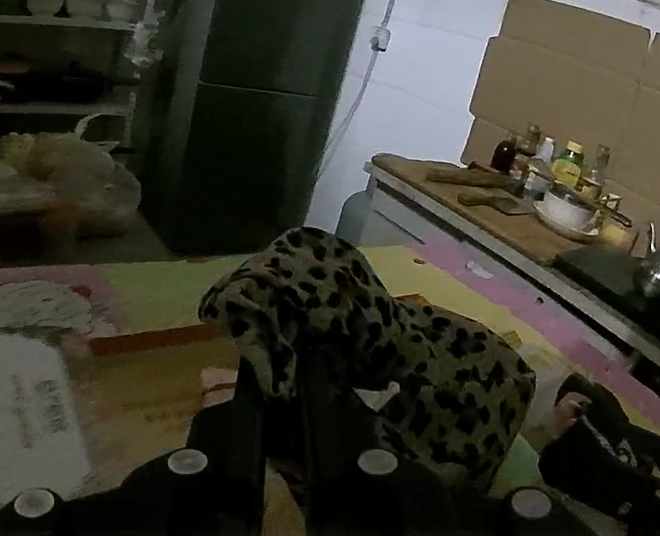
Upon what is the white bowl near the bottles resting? The white bowl is resting on a plate.
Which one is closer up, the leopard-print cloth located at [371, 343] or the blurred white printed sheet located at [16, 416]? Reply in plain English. Between the blurred white printed sheet located at [16, 416] and the leopard-print cloth located at [371, 343], the nearer to the camera turns out to be the leopard-print cloth.
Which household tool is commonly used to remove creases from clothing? An iron
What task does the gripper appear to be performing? Handling a piece of fabric
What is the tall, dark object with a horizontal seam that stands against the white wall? It appears to be a refrigerator.
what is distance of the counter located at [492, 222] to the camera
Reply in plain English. In this image, the depth of the counter located at [492, 222] is roughly 111 cm.
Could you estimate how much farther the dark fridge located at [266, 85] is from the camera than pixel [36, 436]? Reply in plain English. In this image, the dark fridge located at [266, 85] is behind pixel [36, 436] by roughly 174 cm.
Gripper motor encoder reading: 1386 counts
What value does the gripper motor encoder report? The gripper motor encoder reports 1386 counts.
